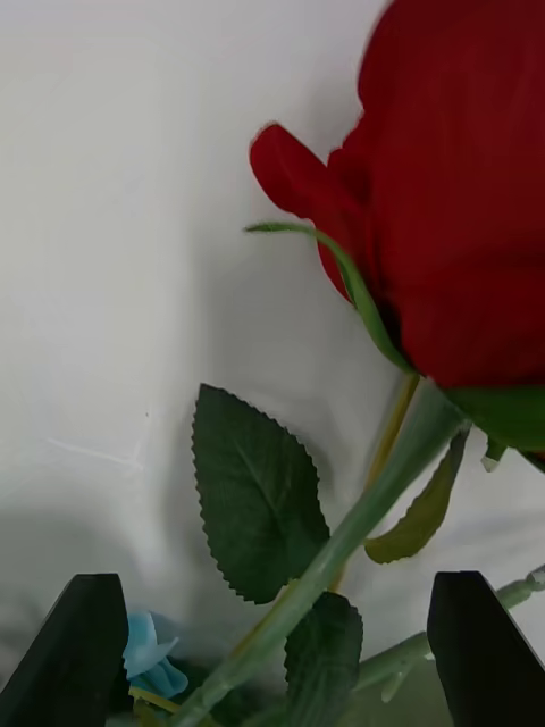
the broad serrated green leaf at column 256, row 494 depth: 4.6 in.
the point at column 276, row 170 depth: 3.7 in.
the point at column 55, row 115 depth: 3.5 in.
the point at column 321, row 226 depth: 3.8 in.
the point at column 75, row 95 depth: 3.4 in.
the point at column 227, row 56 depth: 3.4 in.
